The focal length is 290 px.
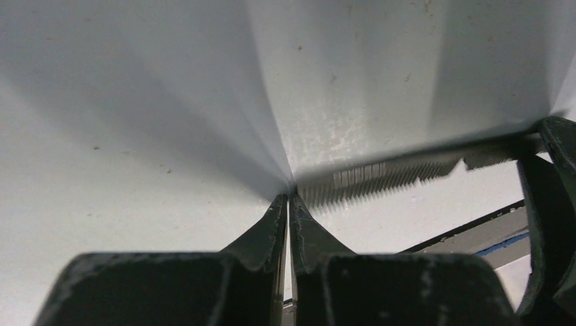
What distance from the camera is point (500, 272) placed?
335 mm

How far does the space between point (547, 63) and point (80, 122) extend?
0.696ft

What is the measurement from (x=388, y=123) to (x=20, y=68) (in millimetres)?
137

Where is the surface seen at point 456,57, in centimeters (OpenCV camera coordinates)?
(7.3, -4.7, 12.8)

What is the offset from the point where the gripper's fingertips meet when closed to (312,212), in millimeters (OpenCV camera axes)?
(14, 9, 18)

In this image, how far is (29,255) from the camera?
0.125 meters

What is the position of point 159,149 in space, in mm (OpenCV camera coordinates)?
(-51, -6, 112)

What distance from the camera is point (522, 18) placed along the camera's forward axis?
0.125m

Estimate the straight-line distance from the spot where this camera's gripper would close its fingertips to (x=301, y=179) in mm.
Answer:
13

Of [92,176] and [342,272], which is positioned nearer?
[342,272]

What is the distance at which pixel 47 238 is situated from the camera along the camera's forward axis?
123 mm

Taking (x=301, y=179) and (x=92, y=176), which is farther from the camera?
(x=301, y=179)

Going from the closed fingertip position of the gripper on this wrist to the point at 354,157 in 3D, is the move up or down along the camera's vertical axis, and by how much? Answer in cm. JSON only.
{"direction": "up", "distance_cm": 2.2}

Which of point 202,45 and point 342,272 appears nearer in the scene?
point 342,272

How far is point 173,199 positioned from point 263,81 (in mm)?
66

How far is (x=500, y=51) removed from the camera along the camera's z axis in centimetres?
13.4

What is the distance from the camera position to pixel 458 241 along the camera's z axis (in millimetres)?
254

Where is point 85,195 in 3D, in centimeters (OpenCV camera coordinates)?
(-8.1, 1.3, 11.5)

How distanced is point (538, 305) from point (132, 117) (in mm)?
194

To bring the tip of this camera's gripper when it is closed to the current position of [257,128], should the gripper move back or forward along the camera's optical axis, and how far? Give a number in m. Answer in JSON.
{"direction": "back", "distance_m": 0.029}

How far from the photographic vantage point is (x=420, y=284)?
3.2 cm

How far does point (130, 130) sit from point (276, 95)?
5.5 cm

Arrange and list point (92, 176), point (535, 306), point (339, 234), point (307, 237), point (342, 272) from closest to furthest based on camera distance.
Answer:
point (342, 272), point (307, 237), point (92, 176), point (535, 306), point (339, 234)

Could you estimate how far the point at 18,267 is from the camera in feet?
0.417

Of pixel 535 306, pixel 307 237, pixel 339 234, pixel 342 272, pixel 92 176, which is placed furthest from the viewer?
pixel 339 234

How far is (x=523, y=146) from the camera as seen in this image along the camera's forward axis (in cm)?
18.8

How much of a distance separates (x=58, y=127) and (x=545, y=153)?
274 mm
